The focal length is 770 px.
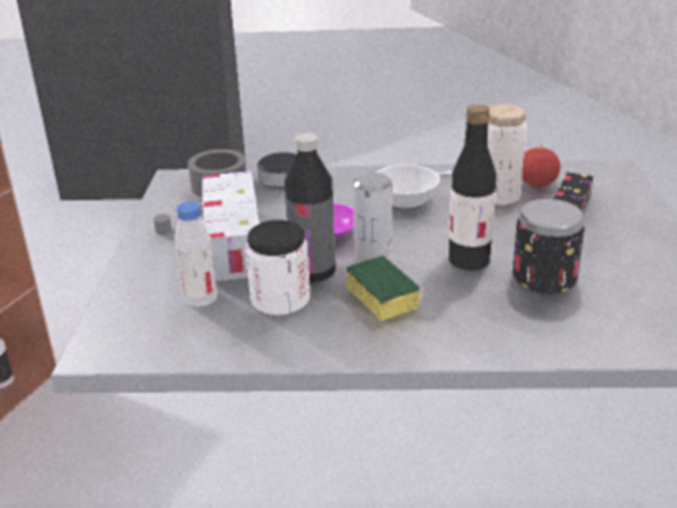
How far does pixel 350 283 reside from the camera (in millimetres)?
1044

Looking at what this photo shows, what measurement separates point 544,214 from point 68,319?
1.907 m

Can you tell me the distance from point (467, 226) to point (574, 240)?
0.465ft

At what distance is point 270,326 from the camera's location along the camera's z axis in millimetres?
990

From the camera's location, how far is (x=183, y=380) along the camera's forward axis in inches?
36.25

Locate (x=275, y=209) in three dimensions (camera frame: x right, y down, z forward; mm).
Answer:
(-104, -73, 1263)

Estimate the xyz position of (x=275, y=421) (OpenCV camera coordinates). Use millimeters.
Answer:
(-169, 447, 2088)

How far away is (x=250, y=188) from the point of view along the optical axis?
1.173m

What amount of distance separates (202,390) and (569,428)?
1.379m

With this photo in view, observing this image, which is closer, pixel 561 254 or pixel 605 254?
pixel 561 254

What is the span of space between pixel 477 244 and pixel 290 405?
1.200 m

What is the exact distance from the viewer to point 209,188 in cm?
117.7

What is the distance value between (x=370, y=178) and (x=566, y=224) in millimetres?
262

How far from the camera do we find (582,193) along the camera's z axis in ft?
3.952

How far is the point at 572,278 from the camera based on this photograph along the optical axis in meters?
1.028

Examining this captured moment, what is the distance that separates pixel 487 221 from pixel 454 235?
5.1cm

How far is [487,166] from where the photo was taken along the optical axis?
101.7cm

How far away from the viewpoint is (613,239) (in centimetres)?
115.3

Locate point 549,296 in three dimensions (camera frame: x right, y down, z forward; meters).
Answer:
(0.280, 0.056, 1.030)
